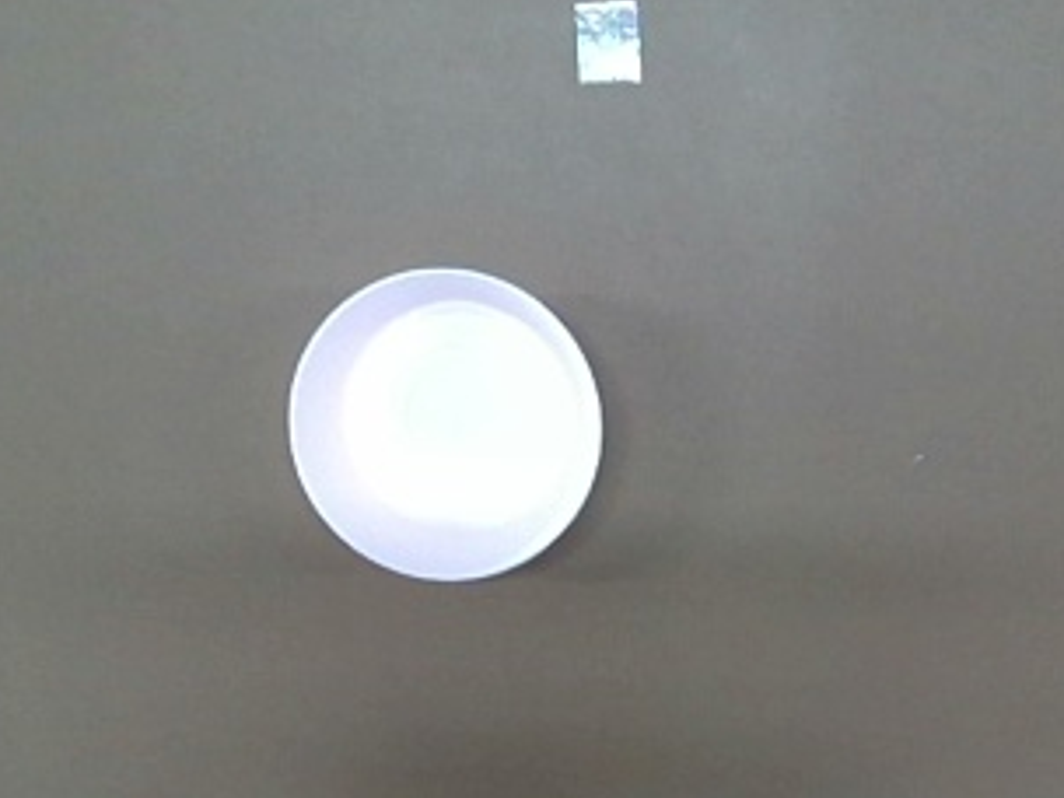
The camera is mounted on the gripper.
Jaw opening for the white bowl at (442, 393)? Use m. A rough figure will do. Reply in plain English.
=> Looks like 0.12 m.
So how far away from us is the white bowl at (442, 393) in this picture? Use m. A rough figure will do. Reply in plain English.
=> The camera is 0.55 m from the white bowl at (442, 393).
